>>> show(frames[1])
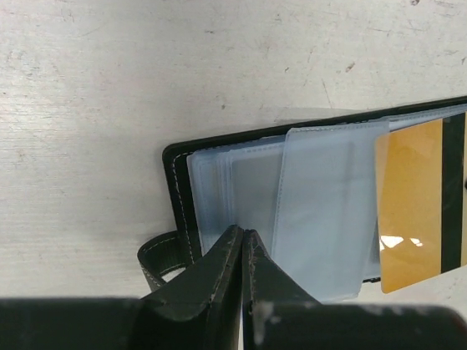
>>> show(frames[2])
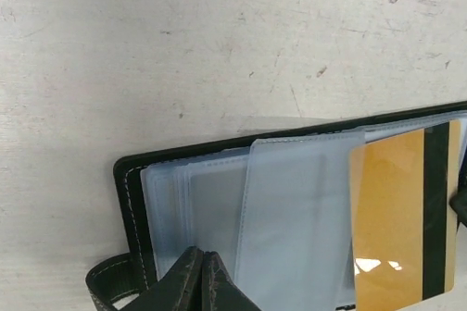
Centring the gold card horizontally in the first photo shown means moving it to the left.
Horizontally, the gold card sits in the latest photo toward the right.
